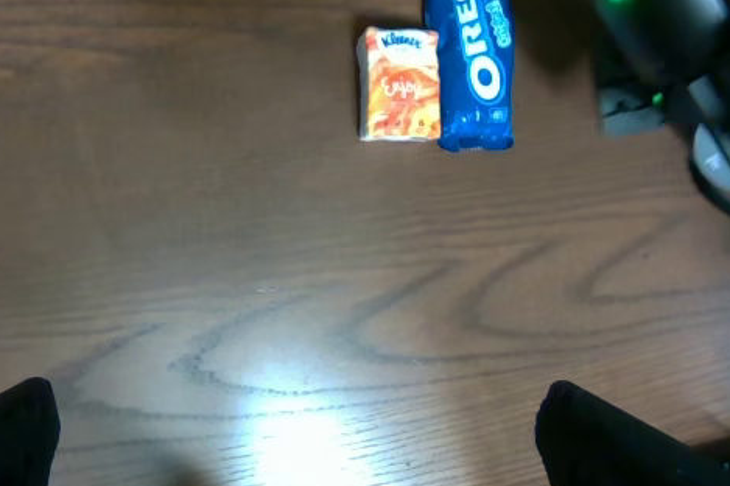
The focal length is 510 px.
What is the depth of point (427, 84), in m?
0.344
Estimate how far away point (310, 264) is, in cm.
36.6
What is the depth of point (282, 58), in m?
0.357
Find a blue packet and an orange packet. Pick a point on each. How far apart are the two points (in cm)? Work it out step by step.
Blue packet: at (469, 16), depth ≈ 33.9 cm
Orange packet: at (396, 52), depth ≈ 33.7 cm
Difference in the image plane ≈ 5.6 cm
Depth difference = 33.9 - 33.7 = 0.2 cm
Straight-line distance = √(difference in the image plane² + depth difference²) = √(5.6² + 0.2²) = 5.6 cm
